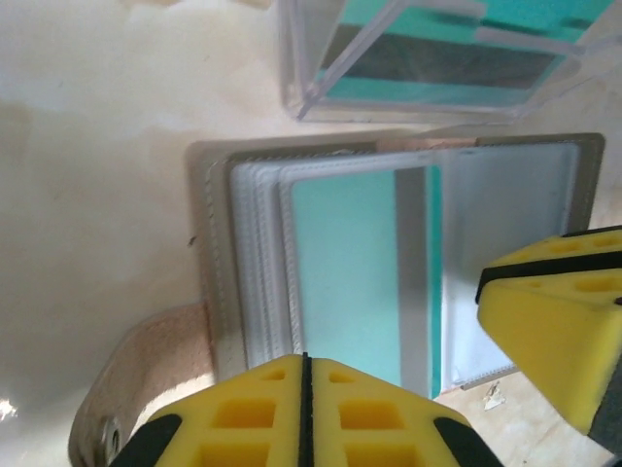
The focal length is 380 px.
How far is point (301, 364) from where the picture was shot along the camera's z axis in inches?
3.34

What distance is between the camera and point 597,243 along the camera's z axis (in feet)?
0.418

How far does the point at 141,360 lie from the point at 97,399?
0.044 feet

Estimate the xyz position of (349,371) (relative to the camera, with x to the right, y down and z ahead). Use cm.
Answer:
(1.0, 2.9, 8.2)

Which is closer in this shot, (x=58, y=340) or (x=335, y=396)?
(x=335, y=396)

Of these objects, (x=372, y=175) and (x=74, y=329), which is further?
(x=372, y=175)

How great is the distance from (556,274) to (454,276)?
3.4cm

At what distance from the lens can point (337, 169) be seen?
109 millimetres

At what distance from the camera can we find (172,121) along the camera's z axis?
96 mm

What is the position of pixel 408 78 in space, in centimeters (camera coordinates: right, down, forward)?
(3.1, -4.7, 11.4)

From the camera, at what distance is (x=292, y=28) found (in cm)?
10.5

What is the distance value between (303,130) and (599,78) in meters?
0.166

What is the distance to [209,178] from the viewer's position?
0.337ft

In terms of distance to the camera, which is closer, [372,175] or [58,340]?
[58,340]

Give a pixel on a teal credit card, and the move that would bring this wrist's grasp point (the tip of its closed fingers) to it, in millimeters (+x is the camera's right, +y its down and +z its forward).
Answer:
(345, 272), offset (11, -24, 20)

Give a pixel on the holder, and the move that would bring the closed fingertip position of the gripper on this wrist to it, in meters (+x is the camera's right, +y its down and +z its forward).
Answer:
[428,68], offset (0.036, -0.084, 0.018)

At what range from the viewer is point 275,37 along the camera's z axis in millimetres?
105

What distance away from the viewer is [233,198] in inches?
4.12

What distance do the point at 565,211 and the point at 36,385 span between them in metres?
0.200
